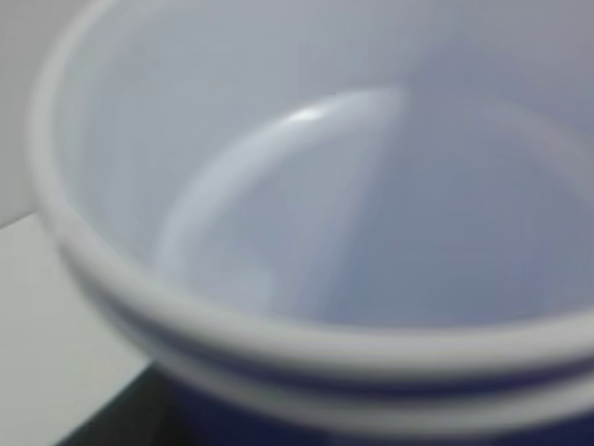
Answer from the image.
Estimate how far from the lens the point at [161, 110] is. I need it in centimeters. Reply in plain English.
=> Judging by eye, the point at [161, 110] is 10.2 cm from the camera.
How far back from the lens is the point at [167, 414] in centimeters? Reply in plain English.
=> The point at [167, 414] has a depth from the camera of 9.2 cm.
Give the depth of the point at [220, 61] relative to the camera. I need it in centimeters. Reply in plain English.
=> The camera is separated from the point at [220, 61] by 10.6 cm.
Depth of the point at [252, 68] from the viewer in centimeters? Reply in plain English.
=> From where the picture was taken, the point at [252, 68] is about 10.9 cm away.
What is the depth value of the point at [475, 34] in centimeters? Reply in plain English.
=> From the lens, the point at [475, 34] is about 11.1 cm away.
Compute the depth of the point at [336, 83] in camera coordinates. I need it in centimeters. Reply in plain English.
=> The distance from the camera to the point at [336, 83] is 11.6 cm.
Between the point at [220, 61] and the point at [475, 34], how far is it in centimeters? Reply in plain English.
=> Measured in 3D, the distance from the point at [475, 34] to the point at [220, 61] is 3.5 cm.
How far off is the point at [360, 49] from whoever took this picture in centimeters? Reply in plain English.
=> Looking through the camera, the point at [360, 49] is about 11.4 cm away.
